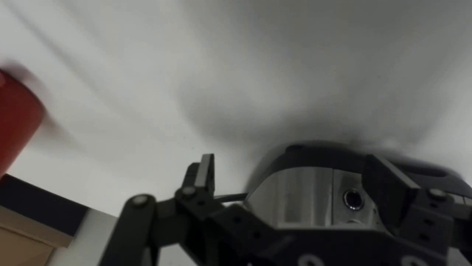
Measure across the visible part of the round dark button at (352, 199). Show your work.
Real size ≈ 1.1 cm
Opposite edges: (348, 190), (357, 209)
Size in pixels = √((357 − 348)² + (209 − 190)²) = 21 px
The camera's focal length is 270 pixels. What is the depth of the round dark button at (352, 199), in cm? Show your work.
Distance = focal length × real size / size in pixels = 270 × 1.1 / 21 = 14.1 cm
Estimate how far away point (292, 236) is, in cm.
8.5
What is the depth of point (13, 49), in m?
0.164
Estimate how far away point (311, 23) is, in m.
0.115
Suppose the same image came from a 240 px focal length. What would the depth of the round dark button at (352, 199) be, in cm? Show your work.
Distance = focal length × real size / size in pixels = 240 × 1.1 / 21 = 12.6 cm
